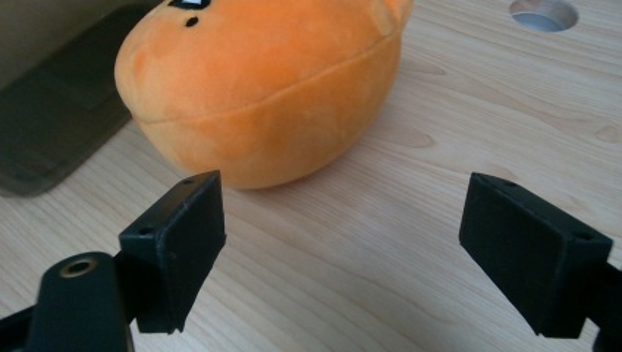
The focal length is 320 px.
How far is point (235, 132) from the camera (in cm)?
12.4
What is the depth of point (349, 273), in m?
0.167
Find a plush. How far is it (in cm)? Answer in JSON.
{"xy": [255, 78], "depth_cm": 11.7}
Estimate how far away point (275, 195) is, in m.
0.193
